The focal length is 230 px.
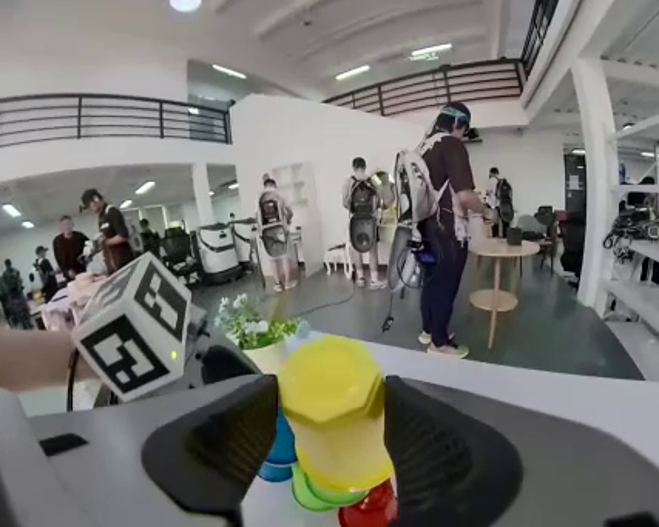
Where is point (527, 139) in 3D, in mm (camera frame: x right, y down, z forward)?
(4306, -2709, 3815)

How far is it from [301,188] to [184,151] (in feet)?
8.349

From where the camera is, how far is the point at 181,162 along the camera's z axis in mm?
3905

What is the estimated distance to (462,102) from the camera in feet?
11.996

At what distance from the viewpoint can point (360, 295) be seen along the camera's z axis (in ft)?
9.702

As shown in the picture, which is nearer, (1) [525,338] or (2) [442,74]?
(1) [525,338]

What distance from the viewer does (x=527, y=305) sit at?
194.7 centimetres

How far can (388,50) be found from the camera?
17.797ft

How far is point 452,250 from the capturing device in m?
1.245

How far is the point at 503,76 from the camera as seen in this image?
3137 mm

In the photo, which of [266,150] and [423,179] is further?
[266,150]

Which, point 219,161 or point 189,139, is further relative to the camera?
point 219,161

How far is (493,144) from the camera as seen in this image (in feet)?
13.812

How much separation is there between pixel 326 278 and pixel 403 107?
3.952 m

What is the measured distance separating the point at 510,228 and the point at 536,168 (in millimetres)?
4394

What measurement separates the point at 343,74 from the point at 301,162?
17.413 feet

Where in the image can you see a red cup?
(369, 515)

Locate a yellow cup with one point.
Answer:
[334, 427]

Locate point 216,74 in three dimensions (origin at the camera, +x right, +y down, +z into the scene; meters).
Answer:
(-2.981, -4.967, 4.808)
